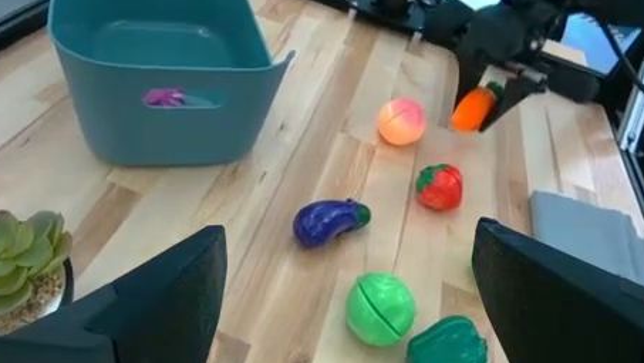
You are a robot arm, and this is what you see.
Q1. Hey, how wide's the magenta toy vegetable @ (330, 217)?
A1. 1.2 inches

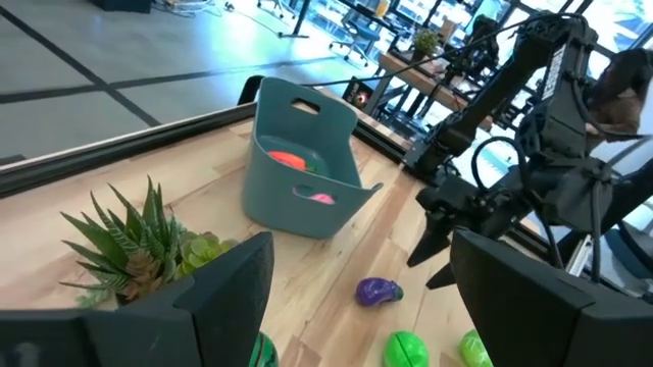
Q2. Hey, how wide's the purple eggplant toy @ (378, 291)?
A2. 1.3 inches

